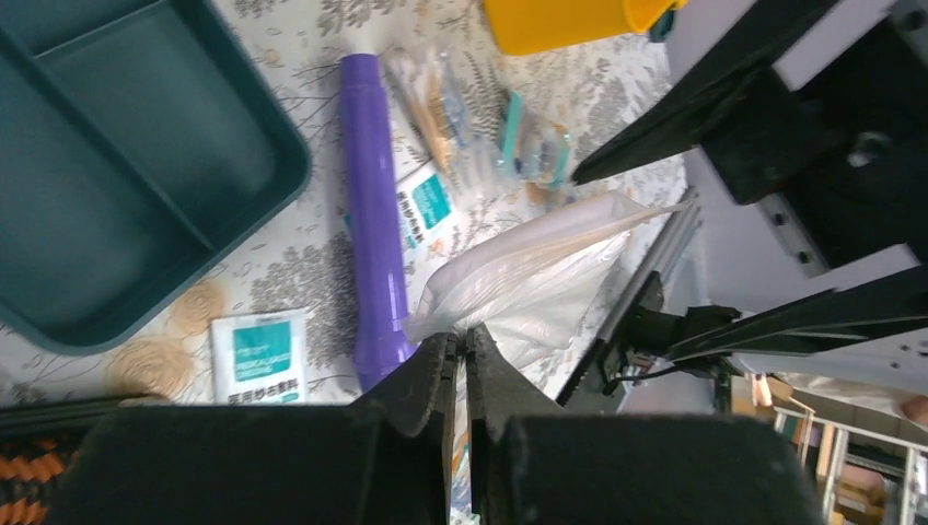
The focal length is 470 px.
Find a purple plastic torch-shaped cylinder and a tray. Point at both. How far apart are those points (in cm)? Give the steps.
Purple plastic torch-shaped cylinder: pixel (384, 349), depth ~ 31.2 cm
Tray: pixel (155, 155), depth ~ 23.9 cm
Gap in the image plane ~ 15.3 cm
Depth gap = 31.2 - 23.9 = 7.3 cm
Straight-line distance = sqrt(gap in the image plane**2 + depth gap**2) = sqrt(15.3**2 + 7.3**2) = 17.0 cm
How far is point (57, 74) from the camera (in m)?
0.209
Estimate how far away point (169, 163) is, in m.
0.244
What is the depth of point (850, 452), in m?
3.474
